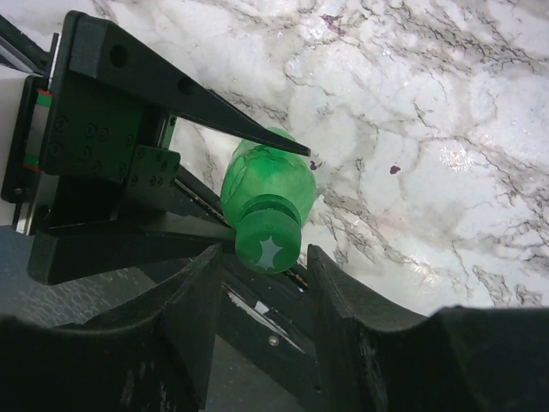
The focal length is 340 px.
Question: Is the cap @ (268, 245) too wide for the jaws at an opening of 0.04 m? Answer yes or no.
Answer: no

Question: From the green bottle @ (269, 188), in which camera directions and by how much does the cap @ (268, 245) lie? Left/right, up/down, forward/back please. (Unit: metres)
Answer: 0.00 m left, 0.03 m down, 0.03 m back

